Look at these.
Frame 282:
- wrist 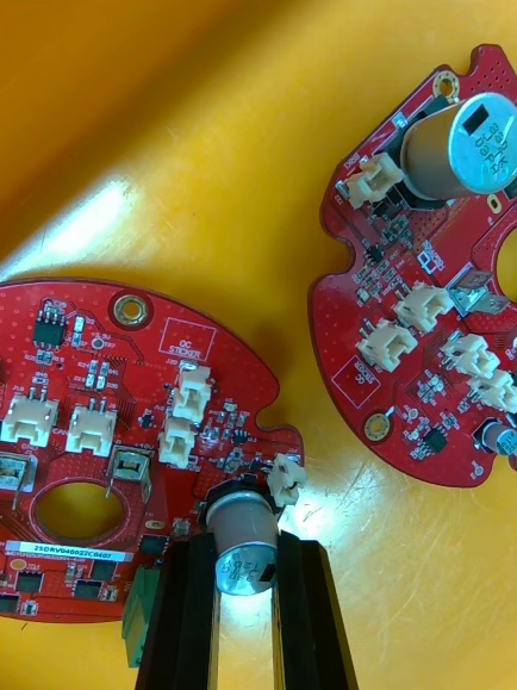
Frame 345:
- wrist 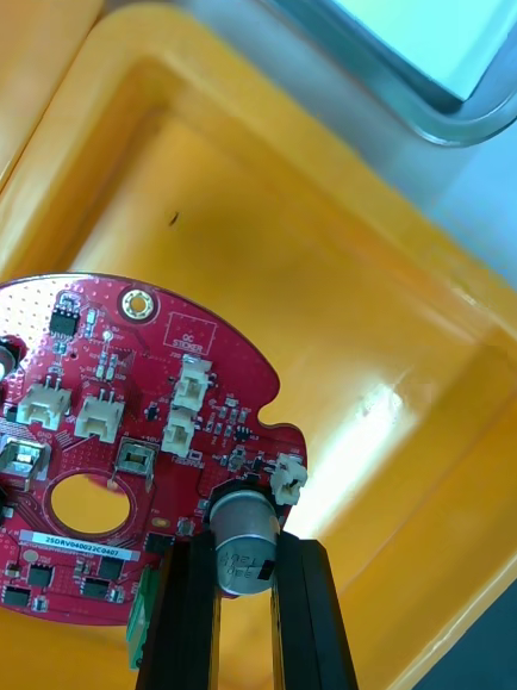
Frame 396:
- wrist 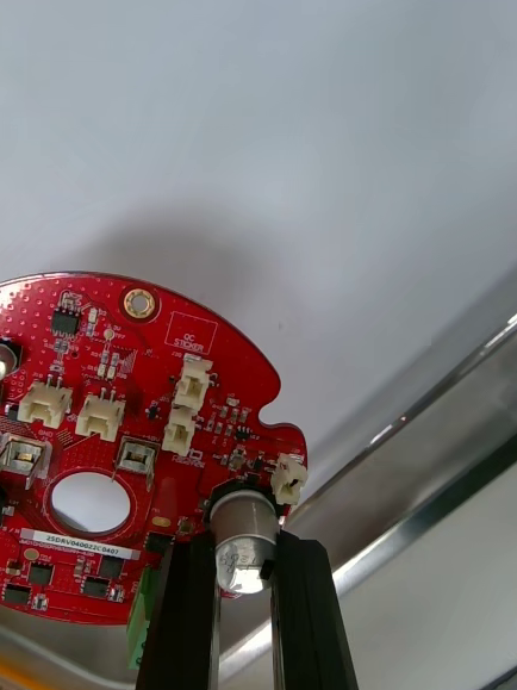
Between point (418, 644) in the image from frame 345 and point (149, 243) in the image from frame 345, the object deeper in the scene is point (418, 644) in the image from frame 345.
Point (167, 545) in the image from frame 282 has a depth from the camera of 11.0 centimetres.
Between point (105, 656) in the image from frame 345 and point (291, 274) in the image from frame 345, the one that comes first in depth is point (291, 274) in the image from frame 345.
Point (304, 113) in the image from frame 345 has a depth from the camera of 15.9 centimetres.
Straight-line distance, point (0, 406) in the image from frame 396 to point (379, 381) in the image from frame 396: 10.8 centimetres.
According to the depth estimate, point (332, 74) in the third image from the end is 9.2 centimetres from the camera.
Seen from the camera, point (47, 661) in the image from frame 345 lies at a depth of 28.1 centimetres.
